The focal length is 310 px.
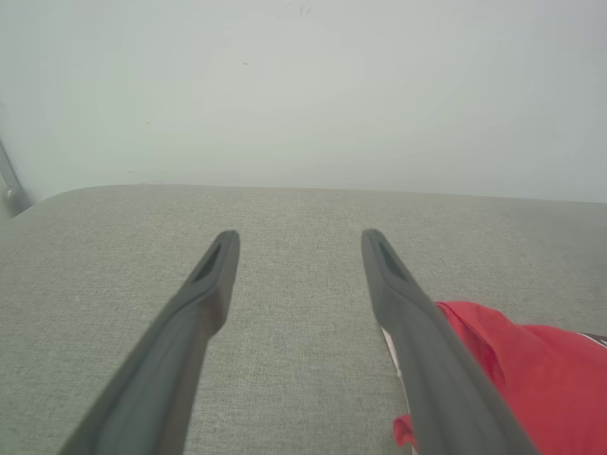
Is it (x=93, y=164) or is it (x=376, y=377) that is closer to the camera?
(x=376, y=377)

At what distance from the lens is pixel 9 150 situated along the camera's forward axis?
68.1cm

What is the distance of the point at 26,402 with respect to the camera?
7.91 inches

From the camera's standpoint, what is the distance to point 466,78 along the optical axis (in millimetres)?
570

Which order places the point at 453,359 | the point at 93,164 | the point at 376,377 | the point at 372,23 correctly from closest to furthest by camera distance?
the point at 453,359
the point at 376,377
the point at 372,23
the point at 93,164

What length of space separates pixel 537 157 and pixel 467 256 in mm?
497

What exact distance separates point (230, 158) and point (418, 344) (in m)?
0.660

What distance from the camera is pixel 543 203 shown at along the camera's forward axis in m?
0.476

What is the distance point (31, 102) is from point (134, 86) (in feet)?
0.766

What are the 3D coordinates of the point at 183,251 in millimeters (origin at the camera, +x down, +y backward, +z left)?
(25, -335, 129)

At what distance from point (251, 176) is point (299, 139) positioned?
0.137 metres

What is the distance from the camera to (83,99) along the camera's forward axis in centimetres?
61.5

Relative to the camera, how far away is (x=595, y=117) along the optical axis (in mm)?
603

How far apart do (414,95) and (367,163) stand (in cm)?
16.4

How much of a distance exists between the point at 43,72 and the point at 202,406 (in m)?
0.724

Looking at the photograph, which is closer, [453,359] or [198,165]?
[453,359]

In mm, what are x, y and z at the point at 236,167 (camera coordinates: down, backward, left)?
(-135, -685, 148)

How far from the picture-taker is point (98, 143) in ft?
2.181

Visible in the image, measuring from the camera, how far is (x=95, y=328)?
250mm

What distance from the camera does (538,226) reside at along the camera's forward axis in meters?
0.399

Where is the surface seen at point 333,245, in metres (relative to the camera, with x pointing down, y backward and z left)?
(0.020, -0.347, -0.033)

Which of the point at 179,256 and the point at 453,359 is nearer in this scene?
the point at 453,359

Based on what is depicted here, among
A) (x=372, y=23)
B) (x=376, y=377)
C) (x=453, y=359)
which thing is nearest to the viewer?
(x=453, y=359)
